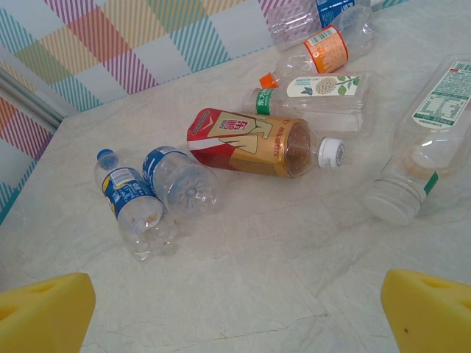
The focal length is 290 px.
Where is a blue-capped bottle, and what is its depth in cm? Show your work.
Location: (182, 183)
Opposite edges: (159, 198), (201, 165)
Span in pixels = sqrt((201 - 159)**2 + (198 - 165)**2) = 53 px
Actual span ~ 6.1 cm
Distance = focal length * actual span / span in pixels = 290 * 6.1 / 53 = 33.4 cm
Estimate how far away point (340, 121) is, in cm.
30.5
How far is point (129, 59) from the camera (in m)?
0.58
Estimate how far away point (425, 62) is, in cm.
34.0
